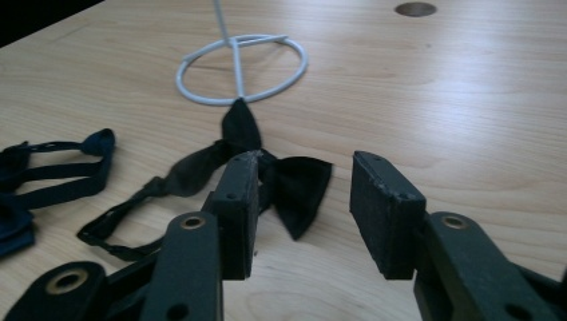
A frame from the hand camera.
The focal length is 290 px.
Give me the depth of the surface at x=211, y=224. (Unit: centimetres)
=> Looks like 6.8 cm.
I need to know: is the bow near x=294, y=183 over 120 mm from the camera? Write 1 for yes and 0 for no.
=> 1
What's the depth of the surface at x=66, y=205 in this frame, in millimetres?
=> Around 201 mm.
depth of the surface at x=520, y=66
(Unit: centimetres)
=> 25.5 cm or so.
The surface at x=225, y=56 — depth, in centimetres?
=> Its depth is about 32.6 cm.
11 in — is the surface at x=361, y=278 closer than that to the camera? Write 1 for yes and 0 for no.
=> 1
